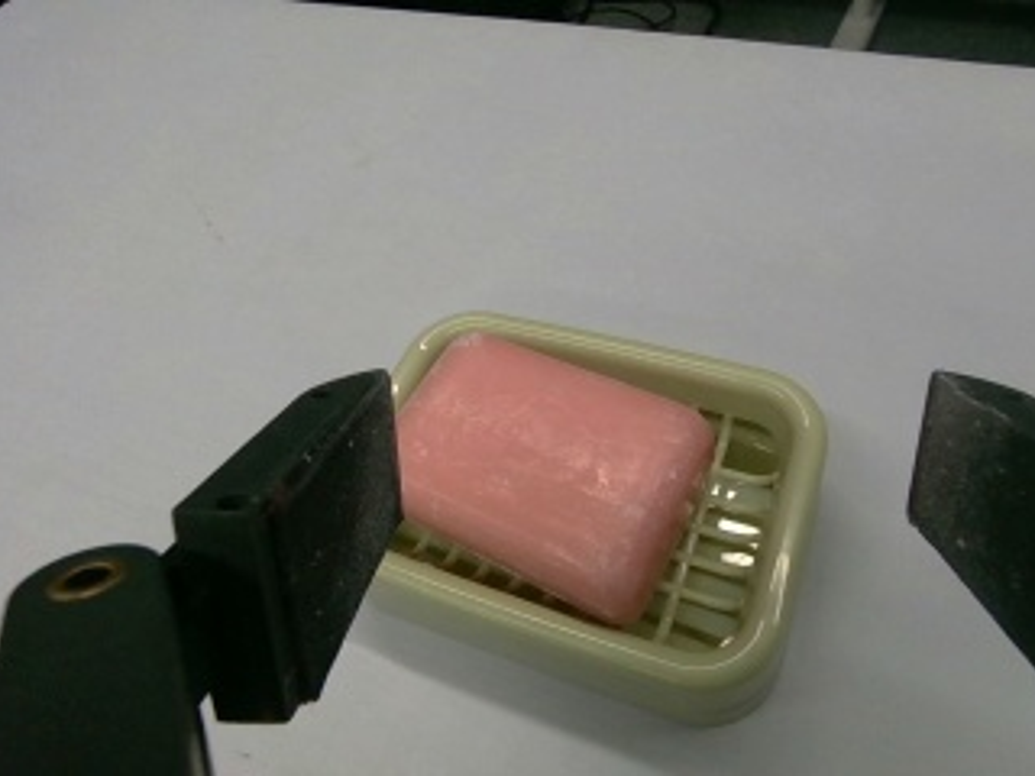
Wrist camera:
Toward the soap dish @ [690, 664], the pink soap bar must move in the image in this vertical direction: down.
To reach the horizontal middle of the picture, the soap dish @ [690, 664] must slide left.
